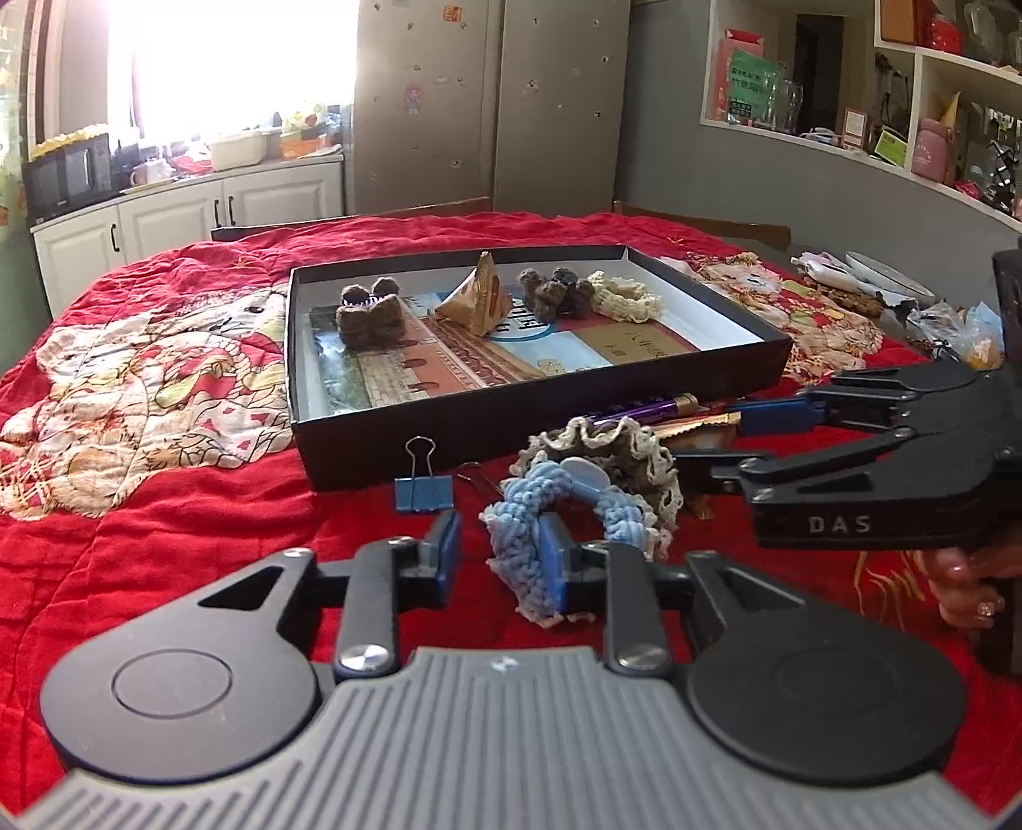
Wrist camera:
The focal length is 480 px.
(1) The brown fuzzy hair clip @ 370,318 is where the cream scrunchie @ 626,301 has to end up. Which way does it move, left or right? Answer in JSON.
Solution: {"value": "left"}
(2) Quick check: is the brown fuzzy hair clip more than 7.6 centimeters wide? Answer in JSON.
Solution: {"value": false}
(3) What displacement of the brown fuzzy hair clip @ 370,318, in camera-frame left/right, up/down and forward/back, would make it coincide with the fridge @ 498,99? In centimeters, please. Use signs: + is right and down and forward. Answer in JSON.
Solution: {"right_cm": 6.3, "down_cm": -89.7, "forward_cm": 96.6}
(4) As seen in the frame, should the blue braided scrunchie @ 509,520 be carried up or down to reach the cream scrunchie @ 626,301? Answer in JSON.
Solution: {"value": "up"}
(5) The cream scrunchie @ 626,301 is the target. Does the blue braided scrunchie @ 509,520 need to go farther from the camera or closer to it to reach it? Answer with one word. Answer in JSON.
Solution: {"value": "farther"}
